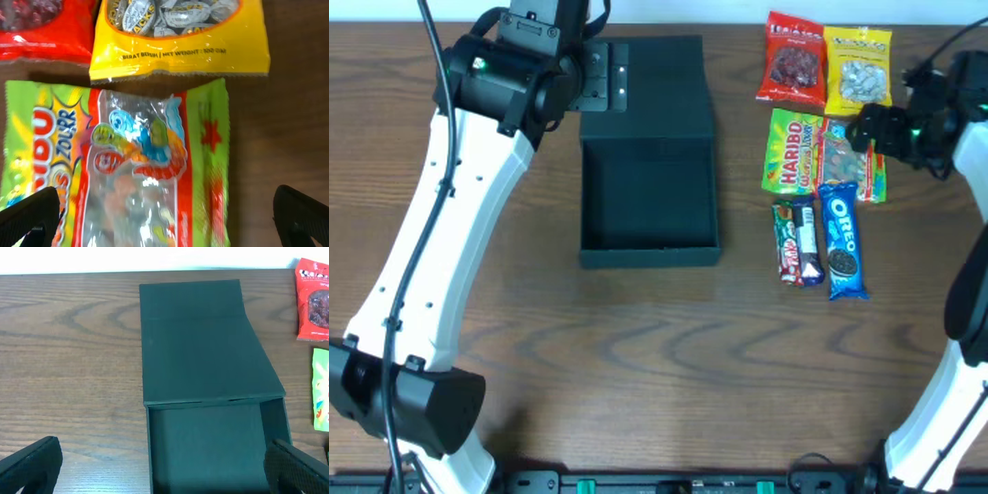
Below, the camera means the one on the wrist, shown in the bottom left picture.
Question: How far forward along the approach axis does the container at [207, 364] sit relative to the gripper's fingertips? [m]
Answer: 0.246

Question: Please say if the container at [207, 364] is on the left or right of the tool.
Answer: right

